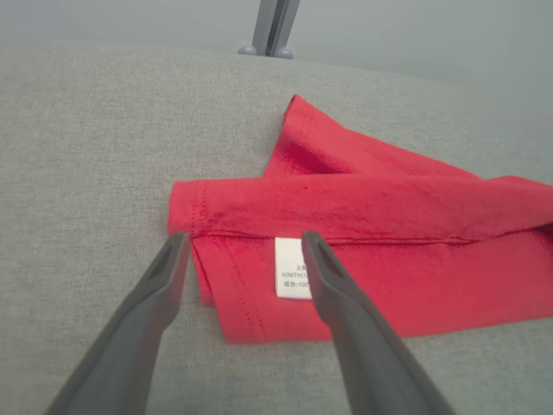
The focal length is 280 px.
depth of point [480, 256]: 19.0 centimetres
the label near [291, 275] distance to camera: 14.3 centimetres
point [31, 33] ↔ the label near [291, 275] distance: 61.6 centimetres
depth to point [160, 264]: 8.4 centimetres
